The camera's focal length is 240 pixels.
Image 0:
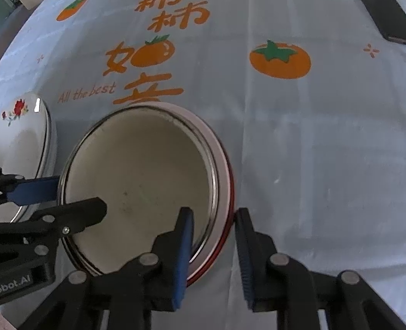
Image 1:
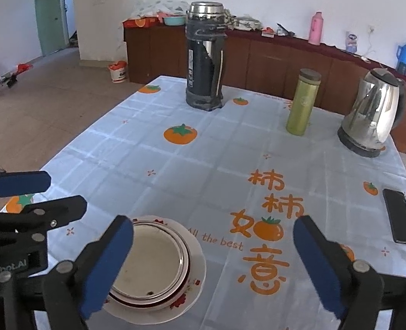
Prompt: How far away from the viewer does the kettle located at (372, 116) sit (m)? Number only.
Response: 0.532

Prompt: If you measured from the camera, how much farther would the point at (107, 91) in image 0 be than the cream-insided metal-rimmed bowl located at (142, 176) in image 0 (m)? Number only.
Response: 0.084

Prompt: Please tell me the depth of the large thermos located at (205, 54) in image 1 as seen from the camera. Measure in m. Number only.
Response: 0.623

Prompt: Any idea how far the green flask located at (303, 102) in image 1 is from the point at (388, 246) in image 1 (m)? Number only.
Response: 0.427

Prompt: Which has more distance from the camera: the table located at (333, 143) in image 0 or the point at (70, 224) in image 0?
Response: table located at (333, 143) in image 0

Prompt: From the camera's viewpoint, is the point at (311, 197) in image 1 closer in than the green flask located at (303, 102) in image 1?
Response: yes

